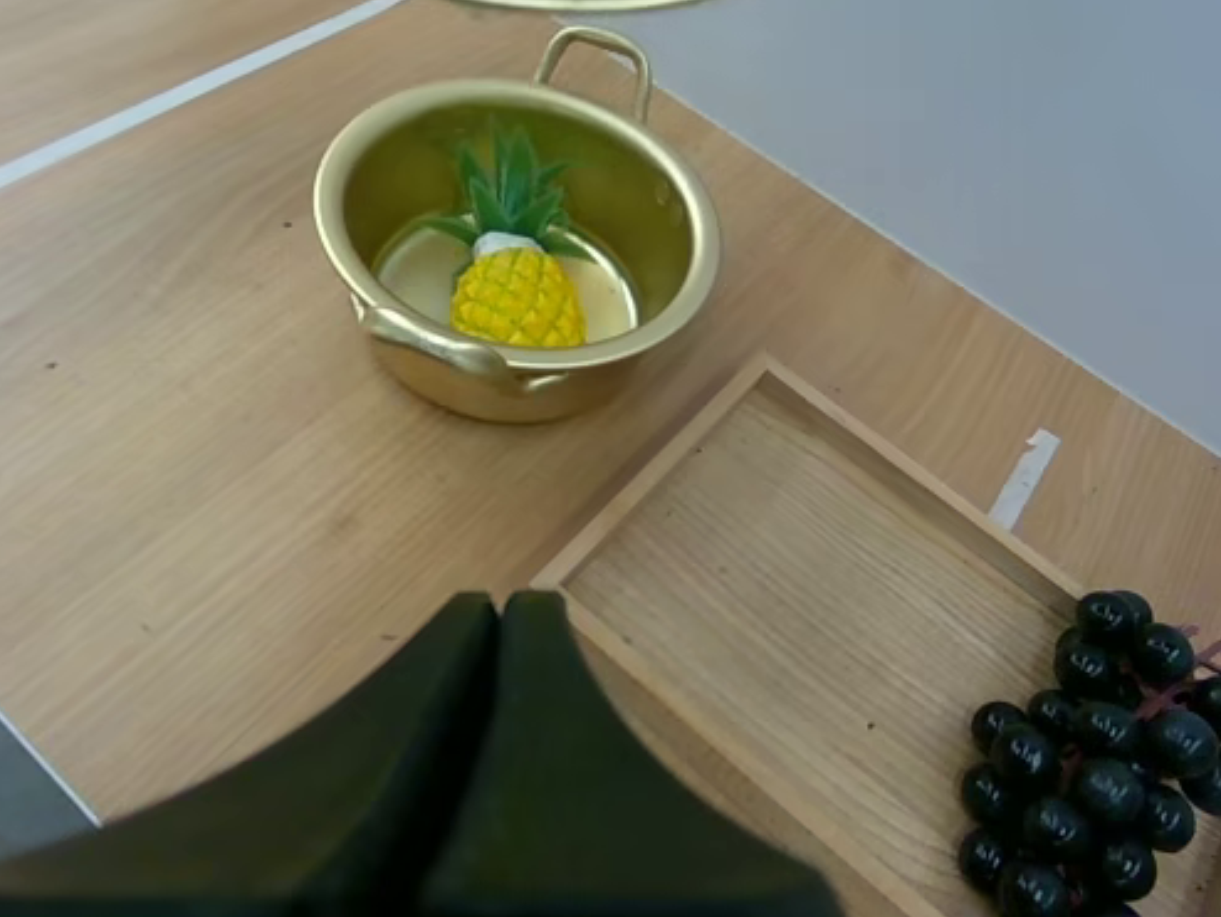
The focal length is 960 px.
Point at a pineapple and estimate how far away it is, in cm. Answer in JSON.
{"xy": [517, 297], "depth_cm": 37.7}
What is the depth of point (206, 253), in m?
0.431
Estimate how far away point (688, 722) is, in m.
0.325
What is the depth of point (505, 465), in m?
0.398
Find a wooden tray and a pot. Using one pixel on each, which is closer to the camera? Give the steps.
Wooden tray: at (797, 614), depth ≈ 37.4 cm
Pot: at (643, 218), depth ≈ 44.7 cm
Compare the depths: 37.4 < 44.7
Closer: wooden tray
